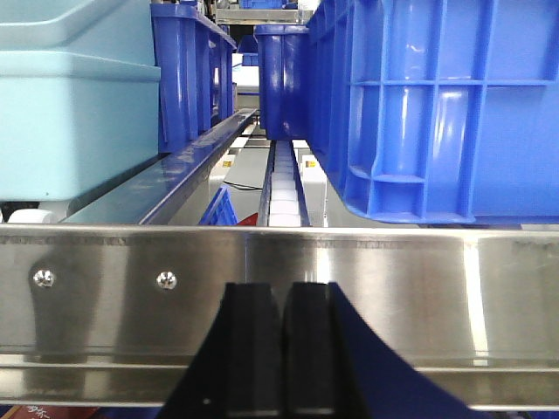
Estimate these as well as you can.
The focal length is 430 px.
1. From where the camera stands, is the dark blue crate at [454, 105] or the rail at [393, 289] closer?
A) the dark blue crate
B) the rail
B
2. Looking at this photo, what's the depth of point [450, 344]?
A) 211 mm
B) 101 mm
A
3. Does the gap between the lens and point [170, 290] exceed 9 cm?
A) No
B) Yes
B
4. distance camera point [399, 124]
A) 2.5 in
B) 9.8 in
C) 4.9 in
B
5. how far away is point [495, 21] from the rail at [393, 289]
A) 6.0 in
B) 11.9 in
A
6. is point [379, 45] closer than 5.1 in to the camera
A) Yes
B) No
B
